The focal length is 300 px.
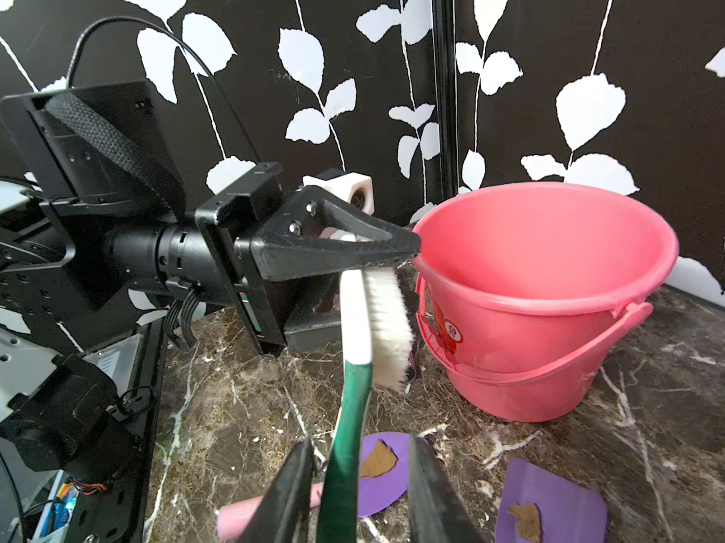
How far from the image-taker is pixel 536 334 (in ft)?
0.782

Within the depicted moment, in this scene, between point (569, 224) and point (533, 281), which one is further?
point (533, 281)

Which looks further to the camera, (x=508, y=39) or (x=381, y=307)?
(x=508, y=39)

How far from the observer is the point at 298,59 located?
1.859 ft

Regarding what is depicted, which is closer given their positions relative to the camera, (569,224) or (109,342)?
(569,224)

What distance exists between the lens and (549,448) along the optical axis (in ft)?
1.004

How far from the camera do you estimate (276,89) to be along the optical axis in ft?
1.868

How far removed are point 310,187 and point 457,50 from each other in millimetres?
647

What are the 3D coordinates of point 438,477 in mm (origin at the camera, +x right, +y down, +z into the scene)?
(18, 47, 74)

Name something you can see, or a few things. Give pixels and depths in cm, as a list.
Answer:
- brush [350, 399]: 10.1 cm

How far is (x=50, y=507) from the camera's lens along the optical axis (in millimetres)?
332

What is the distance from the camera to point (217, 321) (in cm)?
58.1

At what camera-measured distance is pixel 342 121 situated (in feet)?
2.117

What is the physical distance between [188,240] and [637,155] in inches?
22.63

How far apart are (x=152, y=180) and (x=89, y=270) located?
0.240 feet

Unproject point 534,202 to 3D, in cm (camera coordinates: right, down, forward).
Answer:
(19.7, -7.3, 35.8)

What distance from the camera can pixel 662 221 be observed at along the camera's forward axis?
0.257 m

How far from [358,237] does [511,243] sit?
275 mm
